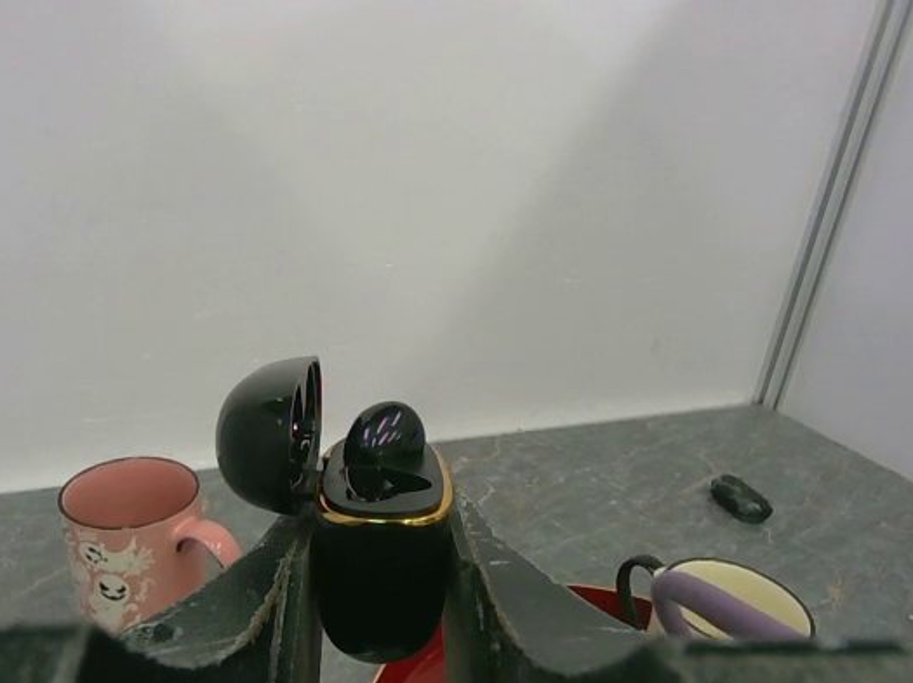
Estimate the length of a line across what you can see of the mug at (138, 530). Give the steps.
Actual size ≈ 9.1 cm
Opposite edges: (73, 572), (199, 493)
Size in pixels = √((199 - 73)² + (572 - 493)²) = 149 px
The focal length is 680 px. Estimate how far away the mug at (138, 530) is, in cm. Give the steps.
Depth = focal length · actual size / size in pixels = 680 · 9.1 / 149 = 41.5 cm
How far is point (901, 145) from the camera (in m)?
0.78
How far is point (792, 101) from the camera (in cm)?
78.8
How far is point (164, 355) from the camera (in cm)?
66.6
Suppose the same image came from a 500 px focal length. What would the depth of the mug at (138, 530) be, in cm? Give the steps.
Depth = focal length · actual size / size in pixels = 500 · 9.1 / 149 = 30.5 cm
